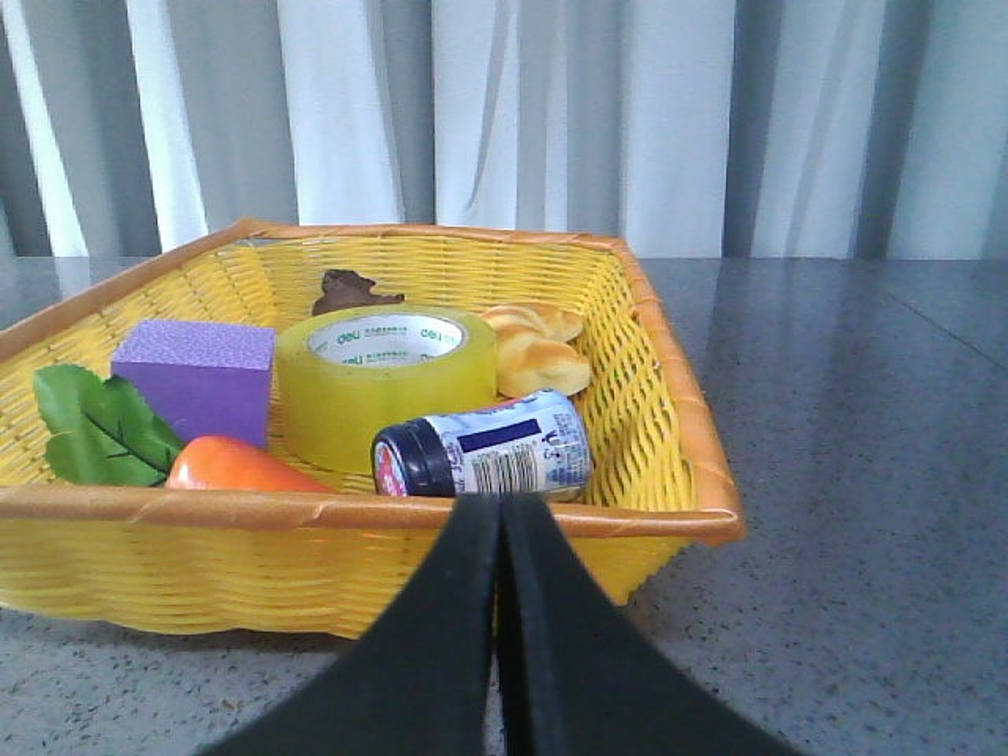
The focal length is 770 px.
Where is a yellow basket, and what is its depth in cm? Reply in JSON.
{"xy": [159, 559], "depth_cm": 22.3}
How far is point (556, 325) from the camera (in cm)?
49.9
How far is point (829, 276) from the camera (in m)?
0.704
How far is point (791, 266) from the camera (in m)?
0.730
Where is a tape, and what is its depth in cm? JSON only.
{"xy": [363, 370], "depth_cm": 34.7}
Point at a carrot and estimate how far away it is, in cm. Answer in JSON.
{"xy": [229, 463], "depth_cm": 27.8}
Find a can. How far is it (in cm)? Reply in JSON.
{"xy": [520, 444], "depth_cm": 29.3}
